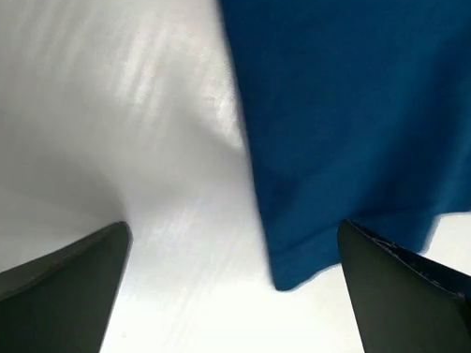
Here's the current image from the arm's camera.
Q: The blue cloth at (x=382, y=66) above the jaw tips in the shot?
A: yes
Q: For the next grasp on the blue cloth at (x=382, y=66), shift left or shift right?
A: right
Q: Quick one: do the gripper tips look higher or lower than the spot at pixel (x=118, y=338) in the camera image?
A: higher
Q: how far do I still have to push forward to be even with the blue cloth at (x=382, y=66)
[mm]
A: ~67 mm
